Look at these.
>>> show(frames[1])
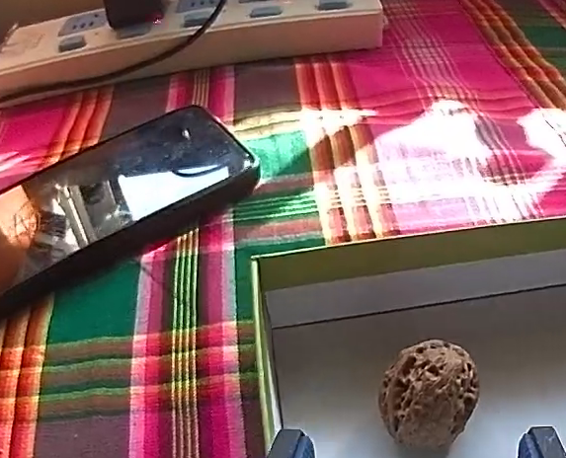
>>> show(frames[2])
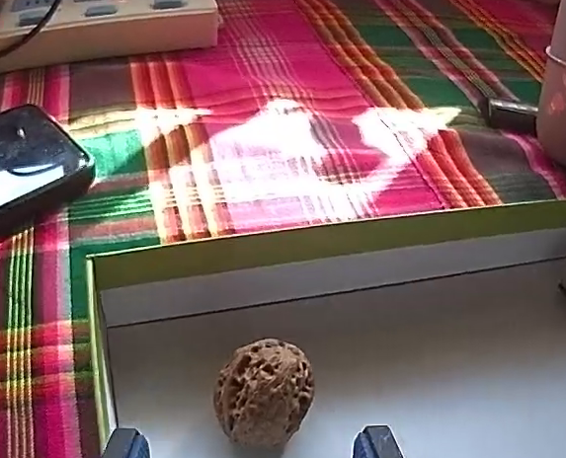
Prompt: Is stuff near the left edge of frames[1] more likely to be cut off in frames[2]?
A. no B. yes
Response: B. yes

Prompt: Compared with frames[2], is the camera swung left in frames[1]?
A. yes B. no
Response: A. yes

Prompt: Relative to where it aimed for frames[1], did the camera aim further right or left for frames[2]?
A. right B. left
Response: A. right

